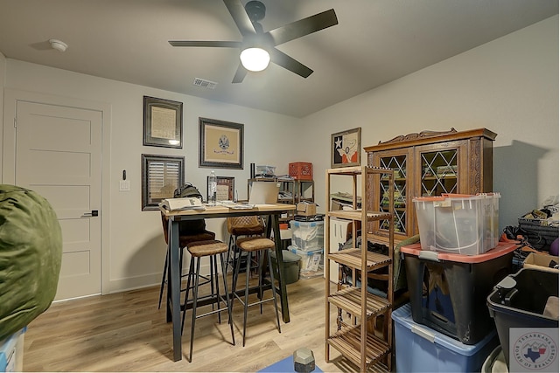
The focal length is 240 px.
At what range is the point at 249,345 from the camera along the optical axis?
1.94 metres

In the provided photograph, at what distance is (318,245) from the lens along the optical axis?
3523mm

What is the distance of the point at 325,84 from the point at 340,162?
1.15m

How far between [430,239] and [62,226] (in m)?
3.61

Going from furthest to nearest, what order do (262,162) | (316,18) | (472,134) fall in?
(262,162)
(472,134)
(316,18)

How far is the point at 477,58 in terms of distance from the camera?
7.23ft

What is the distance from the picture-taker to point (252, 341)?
1981mm

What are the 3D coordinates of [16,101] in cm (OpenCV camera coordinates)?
(-274, -88, 251)

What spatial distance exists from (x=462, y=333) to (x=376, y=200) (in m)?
1.33

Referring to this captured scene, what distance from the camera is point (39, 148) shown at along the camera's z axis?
8.60 feet

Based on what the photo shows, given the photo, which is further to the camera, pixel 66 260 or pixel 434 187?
pixel 66 260

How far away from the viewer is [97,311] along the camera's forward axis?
8.13 ft

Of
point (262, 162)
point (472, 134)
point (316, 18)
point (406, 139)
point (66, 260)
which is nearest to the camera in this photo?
point (316, 18)

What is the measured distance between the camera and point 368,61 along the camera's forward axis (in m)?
2.47

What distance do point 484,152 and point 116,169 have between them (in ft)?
12.3

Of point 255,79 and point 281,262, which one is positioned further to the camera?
point 255,79

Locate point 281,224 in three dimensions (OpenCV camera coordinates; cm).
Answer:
(2, 59, 368)

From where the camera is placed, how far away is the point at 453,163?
196 centimetres

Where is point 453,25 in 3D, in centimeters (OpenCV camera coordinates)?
(138, -128, 192)

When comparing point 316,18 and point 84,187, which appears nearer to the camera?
point 316,18

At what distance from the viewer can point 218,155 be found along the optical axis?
11.8 feet

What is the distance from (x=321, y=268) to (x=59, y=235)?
3.25 metres

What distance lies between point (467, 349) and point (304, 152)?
11.2ft
